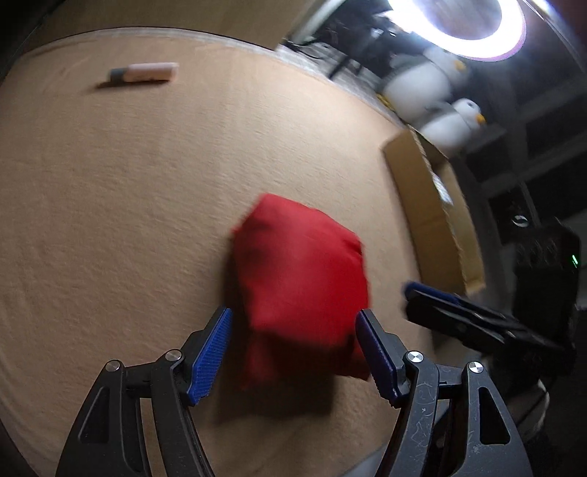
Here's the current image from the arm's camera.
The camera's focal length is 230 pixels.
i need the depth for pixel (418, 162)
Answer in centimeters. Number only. 27
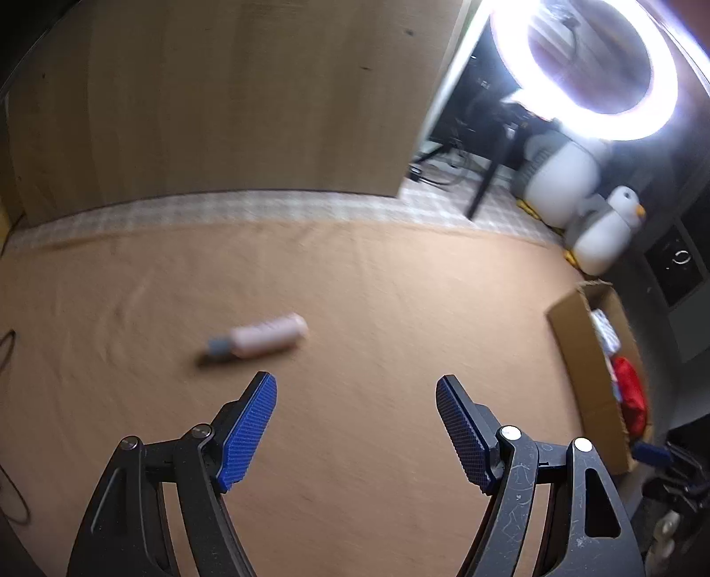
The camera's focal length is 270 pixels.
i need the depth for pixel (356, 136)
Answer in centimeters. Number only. 25
